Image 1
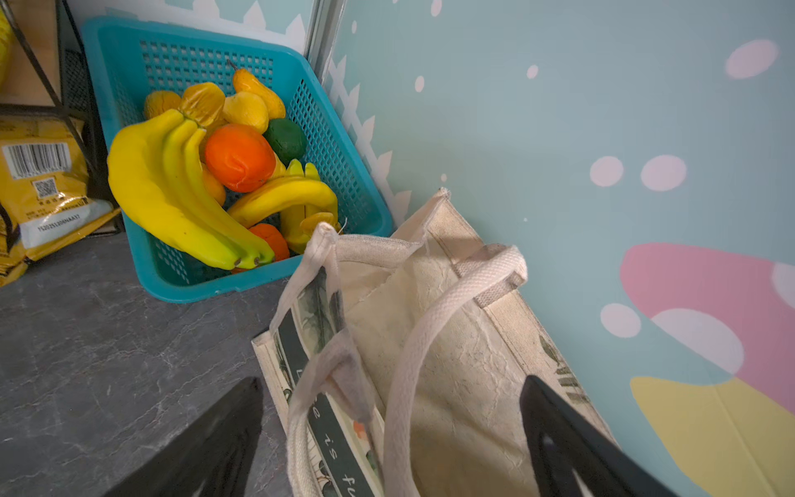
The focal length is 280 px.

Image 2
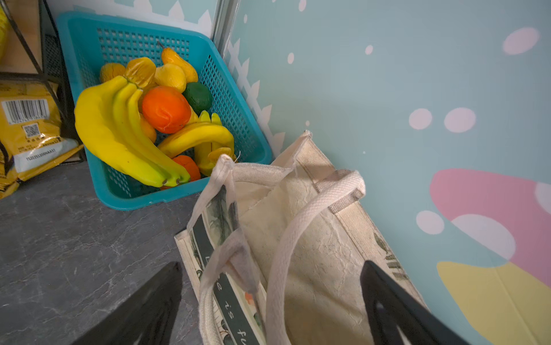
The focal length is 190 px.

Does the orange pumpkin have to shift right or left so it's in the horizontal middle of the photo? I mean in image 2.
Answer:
right
